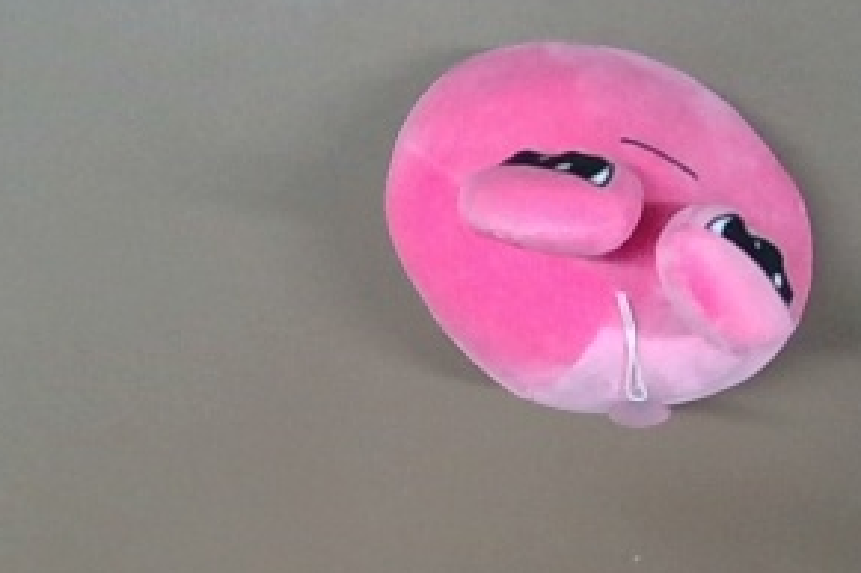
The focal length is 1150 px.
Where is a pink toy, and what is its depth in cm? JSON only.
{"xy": [598, 227], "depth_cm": 38.0}
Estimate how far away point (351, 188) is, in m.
0.557
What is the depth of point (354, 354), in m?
0.584
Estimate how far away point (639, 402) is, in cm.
47.3
